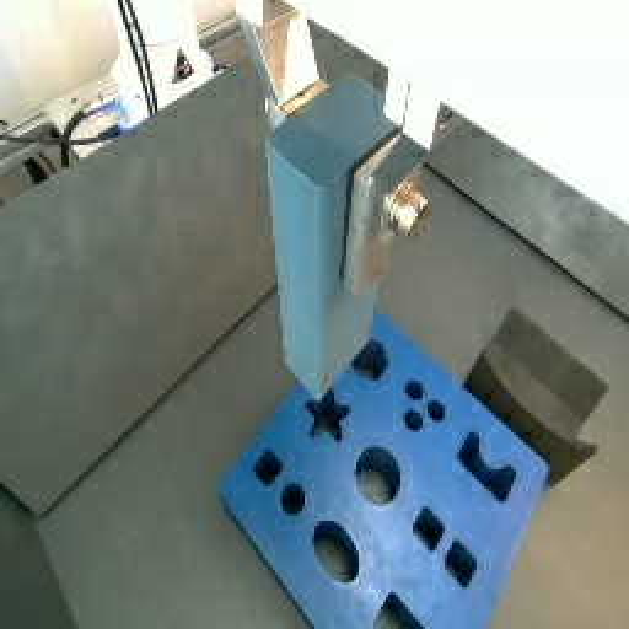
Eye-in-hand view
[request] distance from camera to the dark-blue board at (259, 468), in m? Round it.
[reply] Its depth is about 0.38 m.
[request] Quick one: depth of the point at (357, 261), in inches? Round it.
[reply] The point at (357, 261) sits about 5 in away.
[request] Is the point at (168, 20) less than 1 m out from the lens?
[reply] yes
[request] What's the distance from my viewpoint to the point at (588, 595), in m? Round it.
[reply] Approximately 0.36 m.
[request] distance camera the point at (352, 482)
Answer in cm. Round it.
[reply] Maybe 36 cm.
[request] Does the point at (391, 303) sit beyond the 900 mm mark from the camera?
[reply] no
